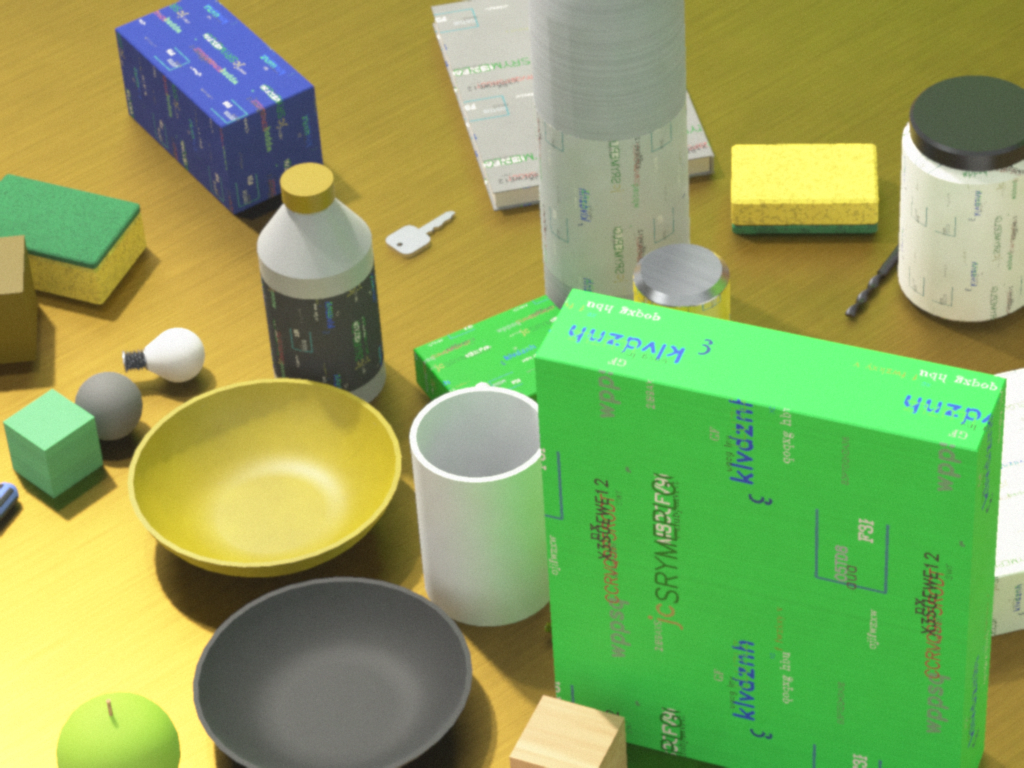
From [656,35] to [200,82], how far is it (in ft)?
1.207

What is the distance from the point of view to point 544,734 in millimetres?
1685

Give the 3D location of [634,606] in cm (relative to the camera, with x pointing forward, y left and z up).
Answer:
(166.6, -6.2, -11.2)

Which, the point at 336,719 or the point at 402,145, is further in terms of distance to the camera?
the point at 402,145

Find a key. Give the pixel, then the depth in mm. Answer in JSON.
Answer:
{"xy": [415, 237], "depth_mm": 2057}

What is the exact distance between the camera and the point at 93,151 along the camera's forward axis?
7.041ft

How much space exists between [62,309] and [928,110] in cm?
54.1

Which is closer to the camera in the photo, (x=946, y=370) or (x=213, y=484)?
(x=946, y=370)

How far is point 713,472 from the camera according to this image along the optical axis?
1583mm

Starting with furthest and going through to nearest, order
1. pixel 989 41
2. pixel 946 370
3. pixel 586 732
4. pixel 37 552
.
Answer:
pixel 989 41 → pixel 37 552 → pixel 586 732 → pixel 946 370

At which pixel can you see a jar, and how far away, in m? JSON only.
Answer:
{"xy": [964, 199], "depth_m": 1.906}

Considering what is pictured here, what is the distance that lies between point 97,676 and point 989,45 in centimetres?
76.6

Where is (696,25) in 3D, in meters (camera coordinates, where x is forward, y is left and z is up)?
(2.215, -0.124, 0.240)

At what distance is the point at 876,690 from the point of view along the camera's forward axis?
1.641 metres

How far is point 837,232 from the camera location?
2.042 meters

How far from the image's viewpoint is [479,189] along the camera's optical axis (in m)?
2.095

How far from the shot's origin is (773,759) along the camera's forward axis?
1.703 metres

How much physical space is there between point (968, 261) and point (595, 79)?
0.259 metres

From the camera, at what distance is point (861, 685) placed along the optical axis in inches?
64.66
